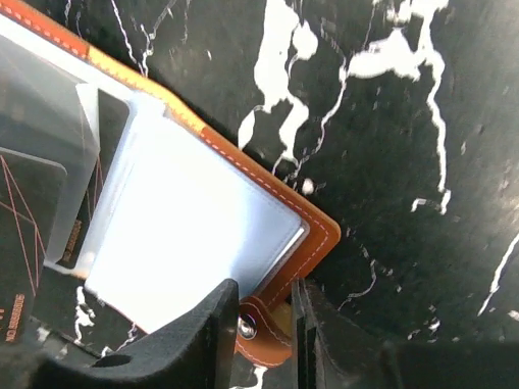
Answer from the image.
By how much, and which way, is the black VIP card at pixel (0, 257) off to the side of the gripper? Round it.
9 cm to the left.
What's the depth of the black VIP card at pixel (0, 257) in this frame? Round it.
13 cm.
